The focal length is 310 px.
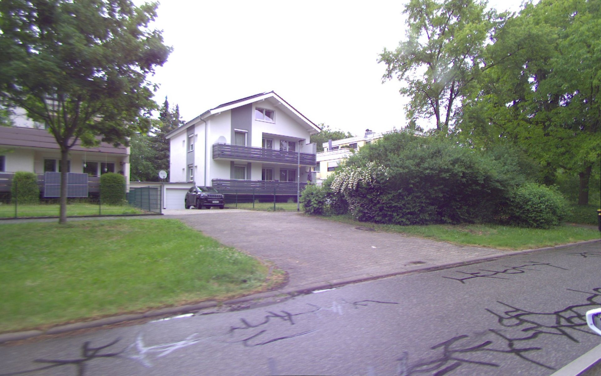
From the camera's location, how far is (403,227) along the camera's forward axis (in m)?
11.5

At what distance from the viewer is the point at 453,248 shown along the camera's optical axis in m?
8.78

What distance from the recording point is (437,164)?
12.5 metres

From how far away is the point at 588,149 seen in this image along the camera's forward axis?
1624cm

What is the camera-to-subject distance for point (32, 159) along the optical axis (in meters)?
21.5

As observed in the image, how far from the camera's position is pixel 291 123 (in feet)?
100

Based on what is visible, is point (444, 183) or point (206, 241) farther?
point (444, 183)

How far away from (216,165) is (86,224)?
55.3ft

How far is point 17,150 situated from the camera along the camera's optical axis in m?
20.5

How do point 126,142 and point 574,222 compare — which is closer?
point 126,142

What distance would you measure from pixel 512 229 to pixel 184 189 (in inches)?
987

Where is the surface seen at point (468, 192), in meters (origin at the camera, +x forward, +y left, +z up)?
(13.91, -7.47, -0.09)

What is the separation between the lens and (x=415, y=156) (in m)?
12.4

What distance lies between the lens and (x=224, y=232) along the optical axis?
32.3 feet

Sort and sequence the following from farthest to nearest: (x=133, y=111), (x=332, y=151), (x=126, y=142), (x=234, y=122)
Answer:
(x=332, y=151) → (x=234, y=122) → (x=126, y=142) → (x=133, y=111)

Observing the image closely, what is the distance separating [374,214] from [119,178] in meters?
18.5

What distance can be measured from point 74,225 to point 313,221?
8141 millimetres

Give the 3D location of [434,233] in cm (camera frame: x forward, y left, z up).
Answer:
(1065, -456, -143)

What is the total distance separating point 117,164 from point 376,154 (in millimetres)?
21033

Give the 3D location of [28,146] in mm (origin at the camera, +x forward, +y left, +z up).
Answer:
(20825, 18526, 2848)

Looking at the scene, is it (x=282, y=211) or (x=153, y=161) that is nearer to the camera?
(x=282, y=211)

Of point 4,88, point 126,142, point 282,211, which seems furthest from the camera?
point 282,211

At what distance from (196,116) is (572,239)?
1007 inches
